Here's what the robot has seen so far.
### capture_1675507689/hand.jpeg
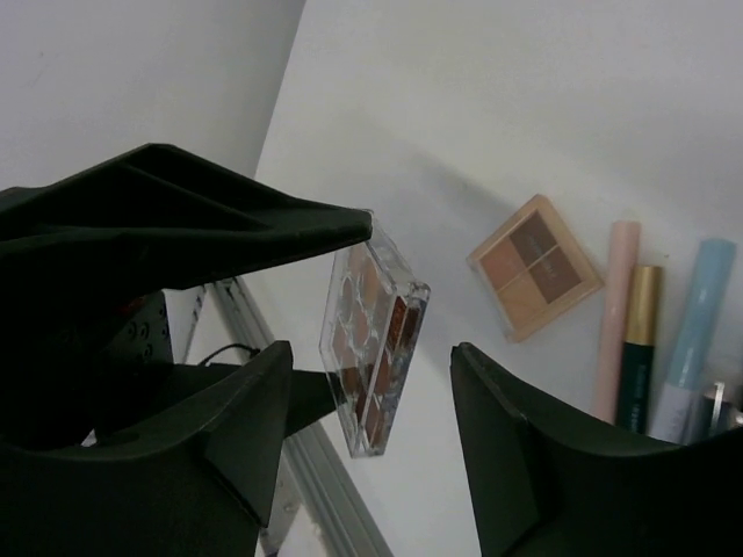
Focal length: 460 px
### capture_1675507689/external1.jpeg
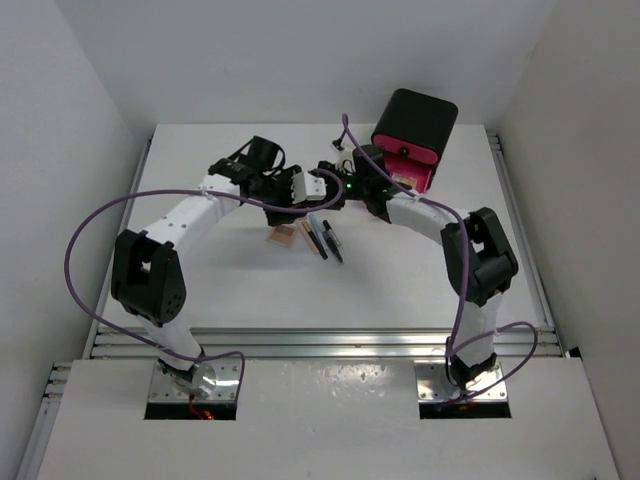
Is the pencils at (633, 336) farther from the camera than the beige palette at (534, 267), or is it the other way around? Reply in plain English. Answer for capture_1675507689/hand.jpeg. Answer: The beige palette is further away.
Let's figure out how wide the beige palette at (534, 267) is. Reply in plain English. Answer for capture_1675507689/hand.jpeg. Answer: About 62 millimeters.
